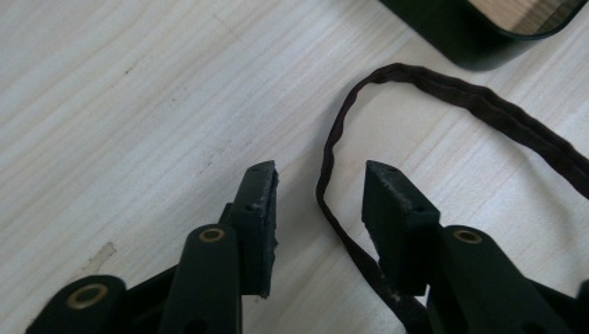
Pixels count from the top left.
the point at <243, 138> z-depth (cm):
13.4
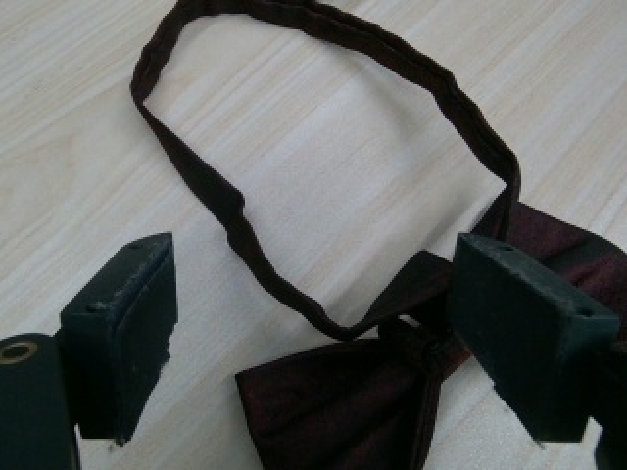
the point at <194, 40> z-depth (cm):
18.3
